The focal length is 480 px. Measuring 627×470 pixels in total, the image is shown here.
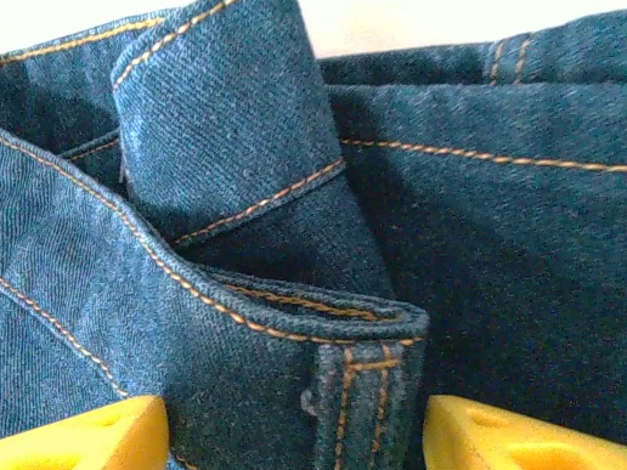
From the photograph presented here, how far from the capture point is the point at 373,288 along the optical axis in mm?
115

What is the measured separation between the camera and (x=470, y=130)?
0.10 meters

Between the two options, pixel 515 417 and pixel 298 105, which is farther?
pixel 298 105

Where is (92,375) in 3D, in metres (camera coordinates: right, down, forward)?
(-0.055, 0.035, 0.116)

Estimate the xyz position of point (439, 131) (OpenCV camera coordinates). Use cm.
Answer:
(2.7, -2.2, 10.5)

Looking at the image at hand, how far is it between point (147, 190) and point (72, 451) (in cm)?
6.3

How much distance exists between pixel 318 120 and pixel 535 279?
0.06 metres

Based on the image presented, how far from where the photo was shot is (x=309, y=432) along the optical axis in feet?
0.27

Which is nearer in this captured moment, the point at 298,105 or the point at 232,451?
the point at 232,451

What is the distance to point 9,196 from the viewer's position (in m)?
0.14

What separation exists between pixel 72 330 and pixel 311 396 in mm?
74

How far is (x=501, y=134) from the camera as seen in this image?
99mm

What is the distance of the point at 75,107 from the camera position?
0.16 m

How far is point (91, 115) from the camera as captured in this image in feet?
0.53

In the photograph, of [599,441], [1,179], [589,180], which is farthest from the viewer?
[1,179]

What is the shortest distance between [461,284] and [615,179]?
0.04 meters

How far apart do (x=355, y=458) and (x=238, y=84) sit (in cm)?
7.9

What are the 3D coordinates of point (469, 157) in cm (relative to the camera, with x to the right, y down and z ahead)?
(3.3, -1.6, 10.2)

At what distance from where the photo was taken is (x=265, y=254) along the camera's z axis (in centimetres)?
11.3

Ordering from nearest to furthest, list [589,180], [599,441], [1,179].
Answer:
1. [599,441]
2. [589,180]
3. [1,179]

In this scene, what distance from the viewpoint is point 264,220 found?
11.1cm

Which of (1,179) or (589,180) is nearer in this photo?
(589,180)

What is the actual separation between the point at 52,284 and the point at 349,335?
91 millimetres
